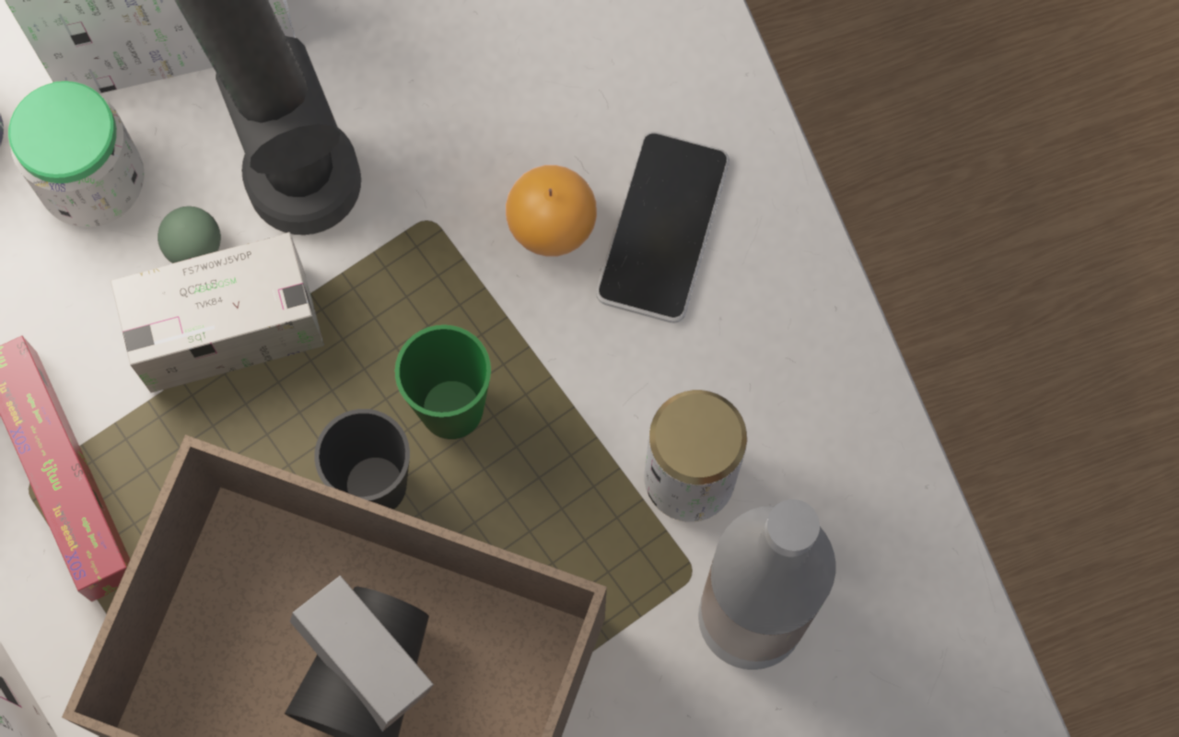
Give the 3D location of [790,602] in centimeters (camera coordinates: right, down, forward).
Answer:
(12.3, 14.3, 122.3)

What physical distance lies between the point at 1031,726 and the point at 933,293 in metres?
0.85

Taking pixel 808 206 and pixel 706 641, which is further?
pixel 808 206

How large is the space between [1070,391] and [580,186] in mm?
877

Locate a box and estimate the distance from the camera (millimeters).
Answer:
(216, 313), 1419 millimeters

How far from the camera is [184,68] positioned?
60.71 inches

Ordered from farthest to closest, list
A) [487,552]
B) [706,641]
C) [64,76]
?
[64,76], [706,641], [487,552]

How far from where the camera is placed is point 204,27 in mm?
1212

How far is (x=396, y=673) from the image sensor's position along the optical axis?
1.33m

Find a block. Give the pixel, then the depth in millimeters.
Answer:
(361, 651), 1332 millimeters

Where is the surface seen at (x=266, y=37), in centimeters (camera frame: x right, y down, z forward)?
(-20.2, -20.7, 125.4)

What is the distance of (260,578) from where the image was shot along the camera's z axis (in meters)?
1.43

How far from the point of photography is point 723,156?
59.98 inches

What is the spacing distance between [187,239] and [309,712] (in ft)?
1.20

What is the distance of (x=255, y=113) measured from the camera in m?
1.34

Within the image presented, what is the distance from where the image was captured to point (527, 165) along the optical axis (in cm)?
153.0

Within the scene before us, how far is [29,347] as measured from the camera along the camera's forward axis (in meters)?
1.45

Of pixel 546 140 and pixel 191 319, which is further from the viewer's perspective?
pixel 546 140

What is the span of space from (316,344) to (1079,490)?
0.98 metres
